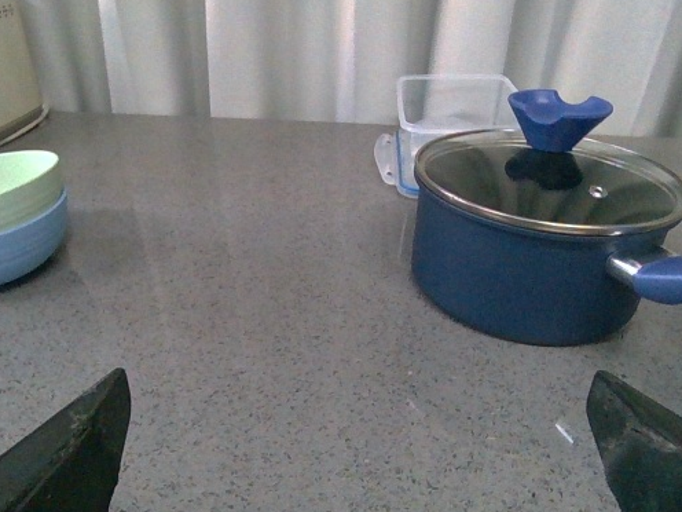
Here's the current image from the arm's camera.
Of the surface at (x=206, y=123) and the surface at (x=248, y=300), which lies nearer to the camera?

The surface at (x=248, y=300)

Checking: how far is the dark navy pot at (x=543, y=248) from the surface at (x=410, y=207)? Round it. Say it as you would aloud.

Nine inches

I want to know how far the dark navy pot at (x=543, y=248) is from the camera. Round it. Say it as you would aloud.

Thirteen inches

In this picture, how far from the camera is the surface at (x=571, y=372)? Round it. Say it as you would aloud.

Thirteen inches

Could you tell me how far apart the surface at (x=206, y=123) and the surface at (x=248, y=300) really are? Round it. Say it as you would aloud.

Eighteen inches

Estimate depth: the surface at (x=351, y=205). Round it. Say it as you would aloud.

Twenty-one inches

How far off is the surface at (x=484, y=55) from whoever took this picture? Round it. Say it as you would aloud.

Twenty-eight inches

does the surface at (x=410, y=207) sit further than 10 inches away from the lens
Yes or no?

Yes

